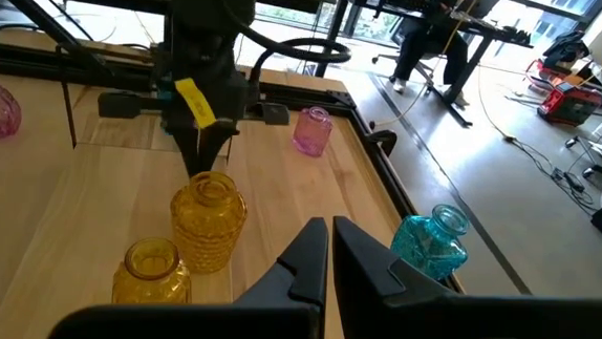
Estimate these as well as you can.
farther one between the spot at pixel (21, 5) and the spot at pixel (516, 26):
the spot at pixel (516, 26)
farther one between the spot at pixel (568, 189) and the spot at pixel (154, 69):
the spot at pixel (568, 189)
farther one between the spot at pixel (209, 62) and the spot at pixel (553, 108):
the spot at pixel (553, 108)
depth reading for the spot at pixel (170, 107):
323 millimetres
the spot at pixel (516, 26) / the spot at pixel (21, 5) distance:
3296 millimetres
